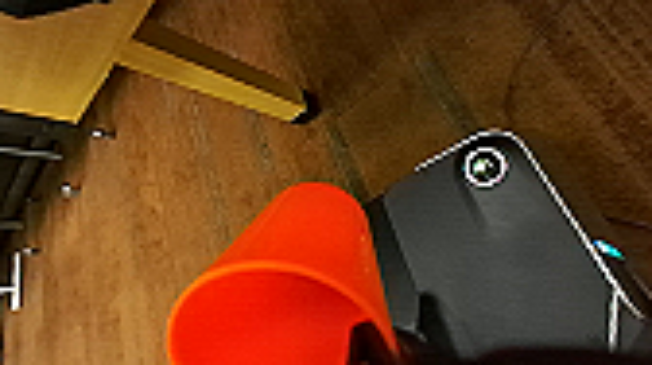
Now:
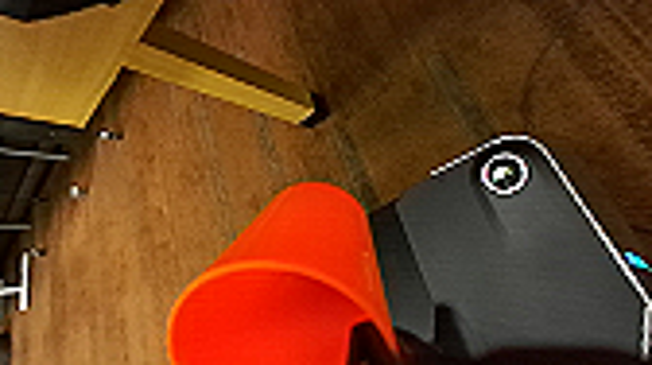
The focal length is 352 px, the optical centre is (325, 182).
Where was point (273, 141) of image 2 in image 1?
[265, 138]
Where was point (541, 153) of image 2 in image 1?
[518, 146]
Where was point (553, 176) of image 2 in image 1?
[529, 169]
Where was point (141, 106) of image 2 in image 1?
[134, 104]
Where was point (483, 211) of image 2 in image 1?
[464, 203]
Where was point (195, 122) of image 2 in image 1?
[188, 119]
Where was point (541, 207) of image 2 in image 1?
[519, 199]
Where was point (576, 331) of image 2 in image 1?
[550, 316]
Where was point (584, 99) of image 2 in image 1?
[565, 96]
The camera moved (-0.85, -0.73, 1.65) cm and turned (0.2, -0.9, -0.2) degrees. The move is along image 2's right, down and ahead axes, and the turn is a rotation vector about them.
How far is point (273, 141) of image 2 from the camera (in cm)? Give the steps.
In image 1: (265, 138)
Lens distortion: small
With the camera's turn undone = (265, 138) rotated by (-0.2, 0.9, 0.2) degrees = (271, 139)
Shift in x = 271 - 273 = -2 px, too small to triangulate
Depth ≈ 122.1 cm
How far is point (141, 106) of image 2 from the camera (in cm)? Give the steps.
In image 1: (134, 104)
Lens distortion: small
With the camera's turn undone = (134, 104) rotated by (-0.2, 0.9, 0.2) degrees = (142, 105)
Shift in x = 142 - 141 = 1 px, too small to triangulate
Depth ≈ 198.4 cm
